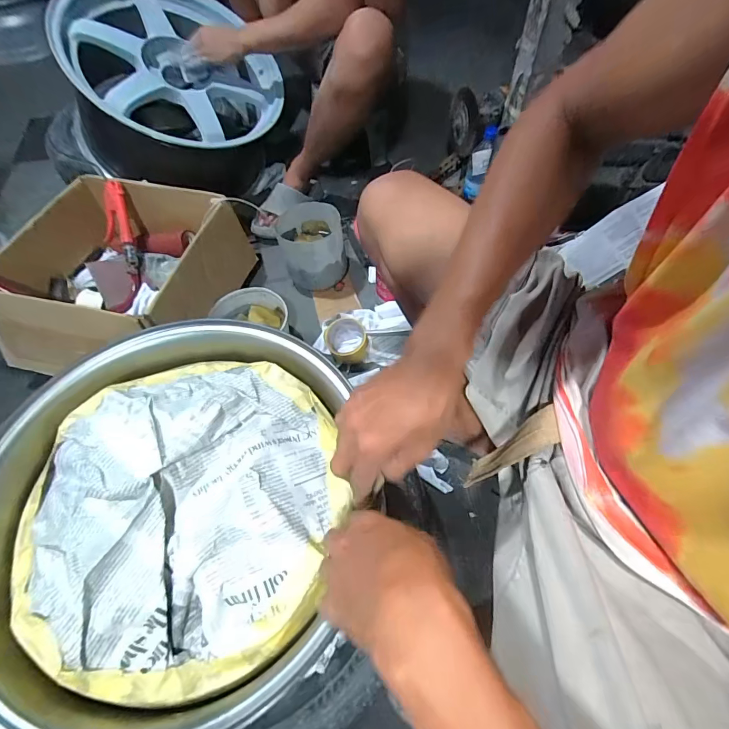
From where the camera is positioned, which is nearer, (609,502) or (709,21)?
(709,21)

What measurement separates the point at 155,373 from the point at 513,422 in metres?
0.459

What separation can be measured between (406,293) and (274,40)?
813 millimetres

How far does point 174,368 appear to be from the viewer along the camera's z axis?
51.3 centimetres

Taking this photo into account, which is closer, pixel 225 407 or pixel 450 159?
pixel 225 407

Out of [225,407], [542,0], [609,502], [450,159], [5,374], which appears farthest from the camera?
[450,159]

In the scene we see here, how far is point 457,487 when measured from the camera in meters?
0.694

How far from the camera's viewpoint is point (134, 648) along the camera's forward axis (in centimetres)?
34.2

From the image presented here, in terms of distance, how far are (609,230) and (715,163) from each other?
0.591 metres

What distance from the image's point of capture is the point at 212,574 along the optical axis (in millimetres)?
347

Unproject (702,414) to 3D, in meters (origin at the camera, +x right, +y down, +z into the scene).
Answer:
(0.175, 0.026, 0.204)

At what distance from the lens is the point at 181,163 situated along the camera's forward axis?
1.105 m

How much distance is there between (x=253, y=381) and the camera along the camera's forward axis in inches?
18.08

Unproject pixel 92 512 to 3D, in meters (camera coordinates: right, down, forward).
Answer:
(-0.253, 0.137, 0.366)

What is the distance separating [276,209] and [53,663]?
0.986 metres

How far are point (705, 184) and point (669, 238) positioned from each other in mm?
47

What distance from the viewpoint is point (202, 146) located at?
0.899 metres

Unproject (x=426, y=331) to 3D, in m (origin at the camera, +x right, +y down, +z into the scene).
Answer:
(0.050, -0.026, 0.317)

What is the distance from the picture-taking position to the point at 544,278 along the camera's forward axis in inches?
17.54

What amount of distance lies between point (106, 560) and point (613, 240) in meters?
0.850

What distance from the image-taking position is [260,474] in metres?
0.393

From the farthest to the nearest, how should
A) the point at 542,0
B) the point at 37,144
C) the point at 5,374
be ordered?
1. the point at 37,144
2. the point at 5,374
3. the point at 542,0

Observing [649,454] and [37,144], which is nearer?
[649,454]
